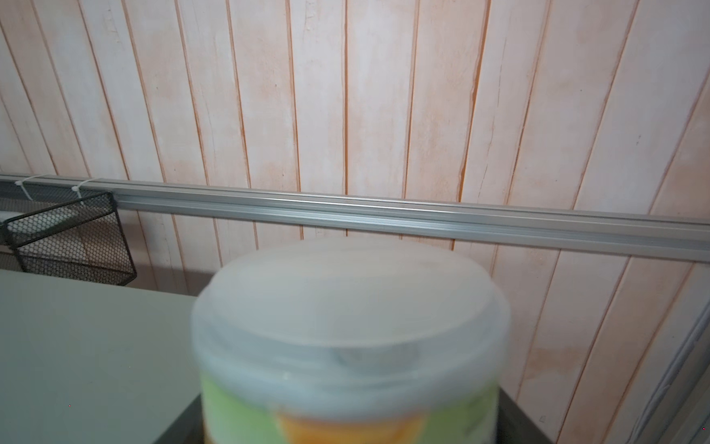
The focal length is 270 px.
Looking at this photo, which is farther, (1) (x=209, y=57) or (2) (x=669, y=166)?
(1) (x=209, y=57)

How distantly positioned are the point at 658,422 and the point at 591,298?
18.6 cm

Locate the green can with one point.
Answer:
(347,357)

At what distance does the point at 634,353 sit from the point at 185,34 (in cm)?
66.8

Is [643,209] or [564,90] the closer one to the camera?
[564,90]

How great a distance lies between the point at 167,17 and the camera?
0.32 m

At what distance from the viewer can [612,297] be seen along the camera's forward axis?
1.090 feet

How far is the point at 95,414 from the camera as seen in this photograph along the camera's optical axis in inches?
5.27

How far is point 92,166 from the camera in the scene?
41.4 centimetres

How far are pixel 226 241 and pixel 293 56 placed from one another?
0.27 metres

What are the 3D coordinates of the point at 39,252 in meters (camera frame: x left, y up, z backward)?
(0.562, -0.051, -0.465)

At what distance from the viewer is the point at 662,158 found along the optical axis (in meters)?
0.27

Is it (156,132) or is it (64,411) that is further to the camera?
(156,132)

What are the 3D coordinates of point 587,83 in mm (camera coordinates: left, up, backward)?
(-221, 124, -262)

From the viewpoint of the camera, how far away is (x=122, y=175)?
1.348 ft

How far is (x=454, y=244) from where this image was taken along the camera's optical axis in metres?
0.35

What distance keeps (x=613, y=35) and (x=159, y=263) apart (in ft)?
2.13

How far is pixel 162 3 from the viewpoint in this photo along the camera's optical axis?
1.032 feet
